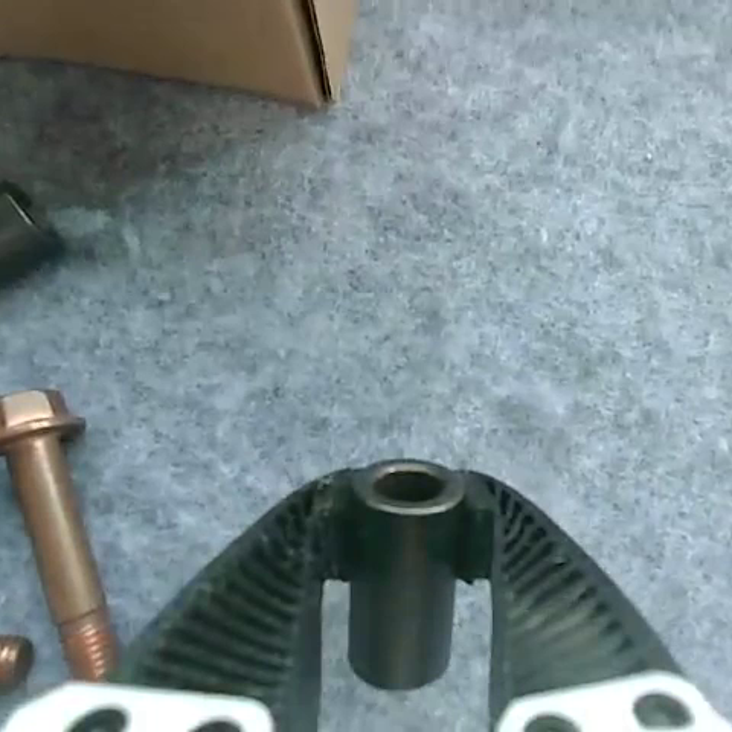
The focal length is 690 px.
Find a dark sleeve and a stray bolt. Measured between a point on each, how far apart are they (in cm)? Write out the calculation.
Dark sleeve: at (397, 609), depth ≈ 10.9 cm
Stray bolt: at (41, 517), depth ≈ 13.1 cm
Difference in the image plane ≈ 7.0 cm
Depth difference = 13.1 - 10.9 = 2.2 cm
Distance = √(difference in the image plane² + depth difference²) = √(7.0² + 2.2²) = 7.3 cm
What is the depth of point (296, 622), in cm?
8.7
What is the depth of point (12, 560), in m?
0.140
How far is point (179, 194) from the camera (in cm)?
15.9
